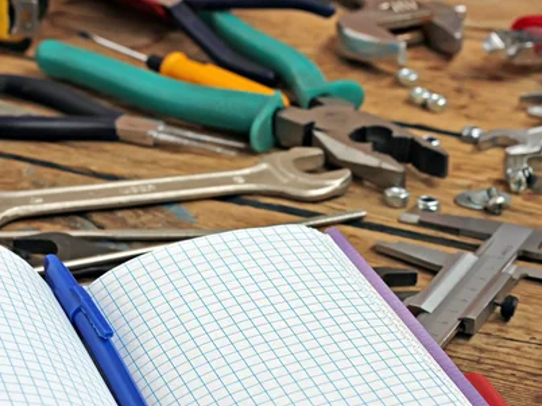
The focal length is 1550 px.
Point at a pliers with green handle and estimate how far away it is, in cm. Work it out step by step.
Location: (255, 116)
Edges: (37, 55), (445, 165)
Apparent span = √((445 − 37)² + (165 − 55)²) = 423 px
Physical span ≈ 19.4 cm
Distance from the camera = focal length × physical span ÷ apparent span = 1550 × 19.4 ÷ 423 = 71.1 cm
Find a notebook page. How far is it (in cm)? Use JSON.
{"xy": [271, 359], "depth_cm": 51.8}
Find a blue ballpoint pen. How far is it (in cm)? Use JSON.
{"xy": [120, 382], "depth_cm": 51.2}
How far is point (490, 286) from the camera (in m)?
0.613
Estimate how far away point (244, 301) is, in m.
0.540
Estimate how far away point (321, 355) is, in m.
0.523
